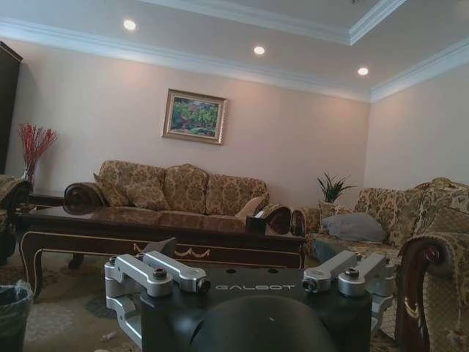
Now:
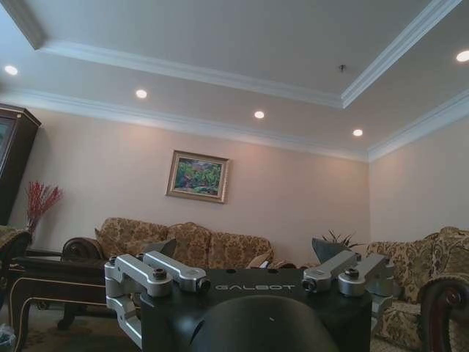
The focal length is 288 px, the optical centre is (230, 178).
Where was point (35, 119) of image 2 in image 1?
[15, 54]
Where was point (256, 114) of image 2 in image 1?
[256, 50]
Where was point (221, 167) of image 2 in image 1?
[218, 107]
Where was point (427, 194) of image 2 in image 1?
[425, 140]
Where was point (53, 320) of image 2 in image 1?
[64, 258]
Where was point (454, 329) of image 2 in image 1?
[428, 280]
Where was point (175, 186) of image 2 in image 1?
[171, 127]
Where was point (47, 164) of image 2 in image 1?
[36, 104]
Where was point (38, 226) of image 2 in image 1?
[36, 169]
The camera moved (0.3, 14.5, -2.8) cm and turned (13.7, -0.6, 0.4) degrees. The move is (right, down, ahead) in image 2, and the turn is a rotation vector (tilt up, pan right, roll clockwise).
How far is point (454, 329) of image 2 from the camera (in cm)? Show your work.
In image 1: (428, 280)
Lens distortion: small
With the camera's turn undone = (428, 280) rotated by (-13.7, 0.6, -0.4) degrees = (459, 366)
Parallax in y = 366 - 329 = 37 px
Pixels from centre = 366 - 178 = 188 px
Depth = (focal length * move down - pixels from centre * move ahead) / parallax = (288 * 14.5 - 188 * (-2.8)) / 37 = (4176 - (-526.4)) / 37 = 4702.4 / 37 = 127.1 cm
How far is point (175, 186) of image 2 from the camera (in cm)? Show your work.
In image 1: (171, 127)
Lens distortion: small
With the camera's turn undone = (171, 127) rotated by (-13.7, 0.6, -0.4) degrees = (175, 197)
Parallax in y = 197 - 186 = 11 px
Pixels from centre = 197 - 178 = 19 px
Depth = (focal length * move down - pixels from centre * move ahead) / parallax = (288 * 14.5 - 19 * (-2.8)) / 11 = (4176 - (-53.2)) / 11 = 4229.2 / 11 = 384.5 cm
